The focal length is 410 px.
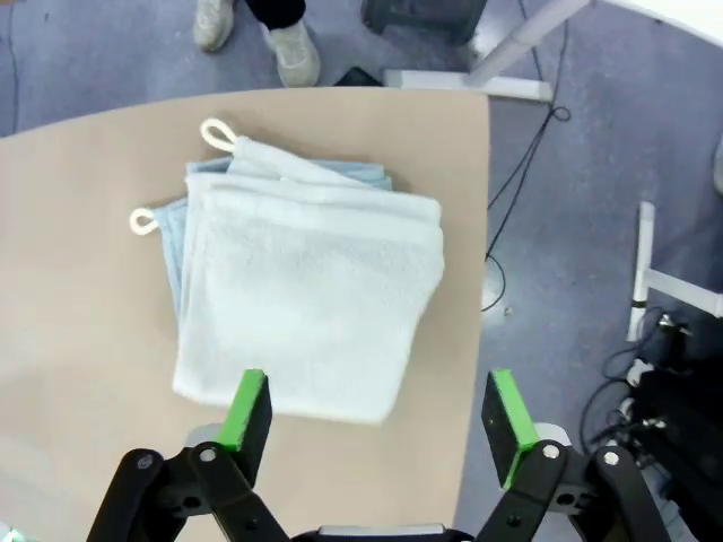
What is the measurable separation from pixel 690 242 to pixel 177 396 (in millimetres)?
1700

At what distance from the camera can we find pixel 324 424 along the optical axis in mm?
353

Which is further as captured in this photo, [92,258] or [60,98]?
[60,98]

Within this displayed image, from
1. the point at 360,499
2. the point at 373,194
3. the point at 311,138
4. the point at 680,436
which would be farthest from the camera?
the point at 680,436

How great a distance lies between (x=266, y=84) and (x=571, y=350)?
1330 millimetres

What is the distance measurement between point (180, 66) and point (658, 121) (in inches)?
64.53

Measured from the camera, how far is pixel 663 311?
1.272 metres

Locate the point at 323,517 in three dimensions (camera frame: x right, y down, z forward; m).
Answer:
(-0.042, 0.251, 0.380)

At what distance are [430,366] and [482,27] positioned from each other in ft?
3.840

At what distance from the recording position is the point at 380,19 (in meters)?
0.985

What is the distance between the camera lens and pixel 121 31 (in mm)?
1032

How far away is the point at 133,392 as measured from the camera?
0.347m

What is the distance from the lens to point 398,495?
372 mm

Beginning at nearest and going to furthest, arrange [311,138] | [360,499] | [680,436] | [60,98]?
[311,138], [360,499], [680,436], [60,98]

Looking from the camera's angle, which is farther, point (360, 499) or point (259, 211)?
point (360, 499)

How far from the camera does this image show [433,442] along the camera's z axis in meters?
0.359

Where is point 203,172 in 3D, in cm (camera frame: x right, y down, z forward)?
(-12.1, -8.2, 28.8)

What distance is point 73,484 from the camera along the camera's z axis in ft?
1.243

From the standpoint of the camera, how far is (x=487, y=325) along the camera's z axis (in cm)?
127.6

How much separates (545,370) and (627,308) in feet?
1.276

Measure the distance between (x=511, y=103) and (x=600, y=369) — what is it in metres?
0.994

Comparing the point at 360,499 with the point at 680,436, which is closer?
the point at 360,499

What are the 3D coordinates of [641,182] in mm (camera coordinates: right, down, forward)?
(969, -340, 1169)
